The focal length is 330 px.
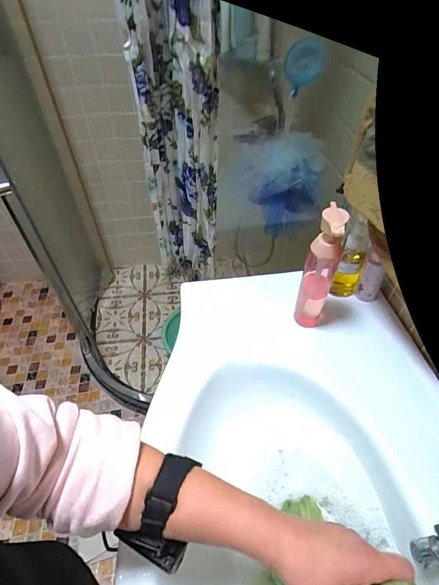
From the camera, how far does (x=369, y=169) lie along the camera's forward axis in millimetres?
499

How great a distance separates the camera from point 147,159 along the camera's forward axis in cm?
56.1

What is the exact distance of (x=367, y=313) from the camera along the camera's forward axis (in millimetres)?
690

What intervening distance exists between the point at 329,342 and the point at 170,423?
37.3 centimetres

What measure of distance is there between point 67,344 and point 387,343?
1684mm

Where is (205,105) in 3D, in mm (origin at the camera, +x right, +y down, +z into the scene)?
(-23, -299, 533)

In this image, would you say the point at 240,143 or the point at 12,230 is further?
the point at 12,230

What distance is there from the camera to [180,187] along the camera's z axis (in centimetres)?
64.4

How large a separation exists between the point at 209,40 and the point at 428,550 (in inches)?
27.21

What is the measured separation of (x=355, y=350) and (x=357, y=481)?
0.819 ft

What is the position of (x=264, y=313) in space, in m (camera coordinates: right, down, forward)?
(0.101, 0.047, 0.755)

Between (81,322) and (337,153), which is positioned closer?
(337,153)

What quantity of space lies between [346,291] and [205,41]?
1.693 ft

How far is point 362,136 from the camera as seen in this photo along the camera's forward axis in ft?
1.690

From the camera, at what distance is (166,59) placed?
49.9 cm

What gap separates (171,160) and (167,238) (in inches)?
6.13

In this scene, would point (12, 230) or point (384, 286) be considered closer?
point (384, 286)

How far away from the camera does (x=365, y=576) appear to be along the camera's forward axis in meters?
0.277

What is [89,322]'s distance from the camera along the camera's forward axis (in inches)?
69.31

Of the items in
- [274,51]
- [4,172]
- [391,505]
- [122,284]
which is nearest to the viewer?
[391,505]

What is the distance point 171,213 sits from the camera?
66.2cm

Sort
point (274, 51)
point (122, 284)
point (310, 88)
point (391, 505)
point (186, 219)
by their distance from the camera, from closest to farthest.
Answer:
point (391, 505), point (186, 219), point (310, 88), point (274, 51), point (122, 284)

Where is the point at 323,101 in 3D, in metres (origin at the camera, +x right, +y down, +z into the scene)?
(0.262, -0.483, 0.844)
